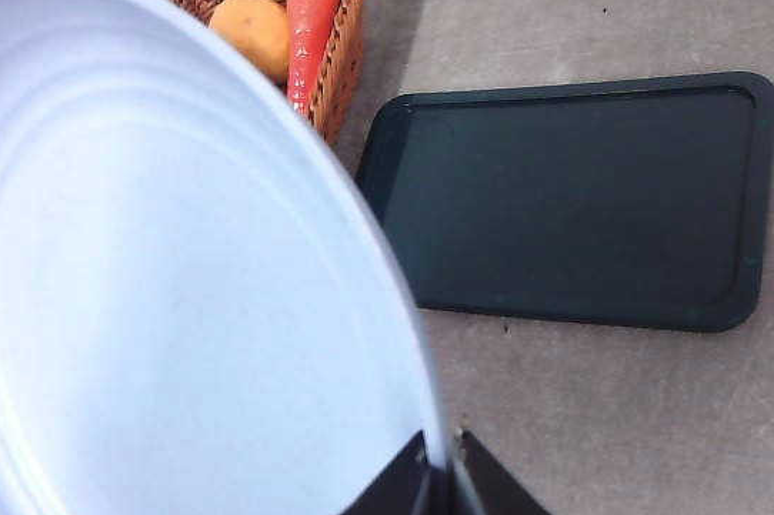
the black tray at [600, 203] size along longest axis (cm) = 26.9
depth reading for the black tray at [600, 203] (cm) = 39.5
